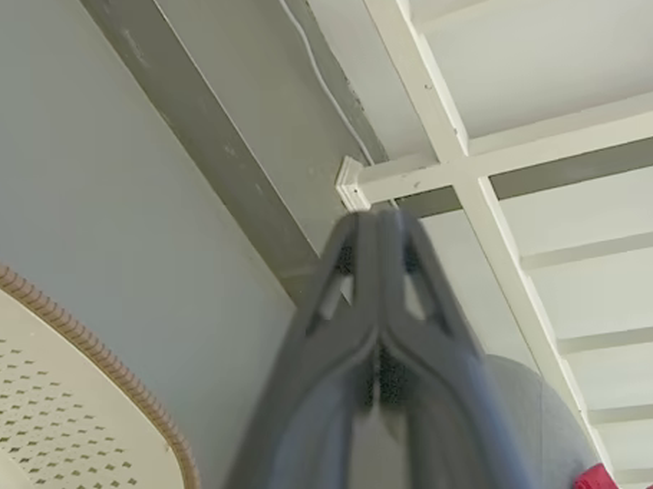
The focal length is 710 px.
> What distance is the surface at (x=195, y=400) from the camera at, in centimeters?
74.0 centimeters.
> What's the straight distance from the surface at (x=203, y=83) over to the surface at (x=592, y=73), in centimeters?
62.0 centimeters.
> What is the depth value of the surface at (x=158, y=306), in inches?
28.1 inches.
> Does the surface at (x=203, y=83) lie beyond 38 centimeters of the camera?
Yes.
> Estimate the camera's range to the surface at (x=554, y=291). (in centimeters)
131.0 centimeters.
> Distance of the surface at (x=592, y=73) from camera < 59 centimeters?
No.
